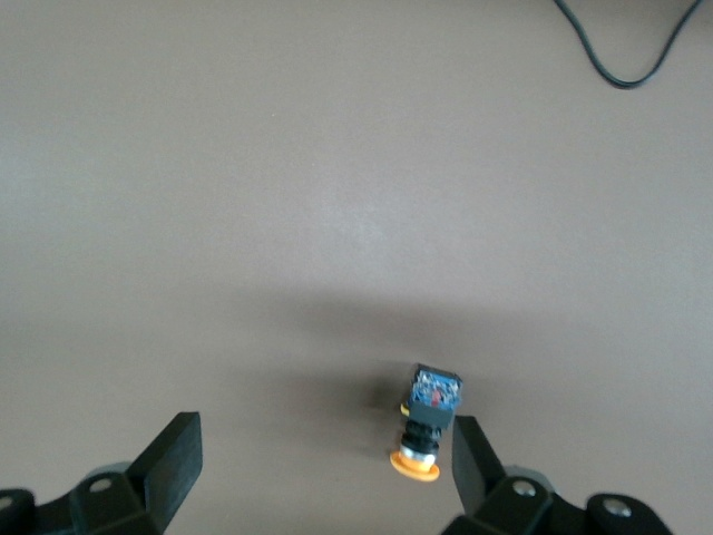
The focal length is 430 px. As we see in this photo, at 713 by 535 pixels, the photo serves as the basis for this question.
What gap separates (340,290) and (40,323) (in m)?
0.262

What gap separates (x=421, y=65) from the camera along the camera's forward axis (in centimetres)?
34.5

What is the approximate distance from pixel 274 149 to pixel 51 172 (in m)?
0.194

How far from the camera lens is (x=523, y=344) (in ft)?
1.132

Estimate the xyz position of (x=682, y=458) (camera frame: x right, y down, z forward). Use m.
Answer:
(0.257, 0.151, 0.340)

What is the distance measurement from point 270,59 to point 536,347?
319mm

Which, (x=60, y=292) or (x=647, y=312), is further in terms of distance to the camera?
(x=60, y=292)

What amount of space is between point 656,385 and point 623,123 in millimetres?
209

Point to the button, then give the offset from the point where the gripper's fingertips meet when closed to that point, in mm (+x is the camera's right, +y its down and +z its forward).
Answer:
(428, 417), offset (62, 51, 157)

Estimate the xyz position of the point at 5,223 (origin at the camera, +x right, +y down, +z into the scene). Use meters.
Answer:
(-0.306, -0.040, 0.368)

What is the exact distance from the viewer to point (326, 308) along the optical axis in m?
0.354

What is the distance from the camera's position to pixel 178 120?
35.8cm

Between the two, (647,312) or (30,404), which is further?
(30,404)

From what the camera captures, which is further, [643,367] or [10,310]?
[10,310]

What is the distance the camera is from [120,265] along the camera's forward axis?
363 millimetres

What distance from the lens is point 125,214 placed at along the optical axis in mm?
362

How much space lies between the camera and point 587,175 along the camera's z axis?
339 mm

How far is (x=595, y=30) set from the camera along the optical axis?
337 mm
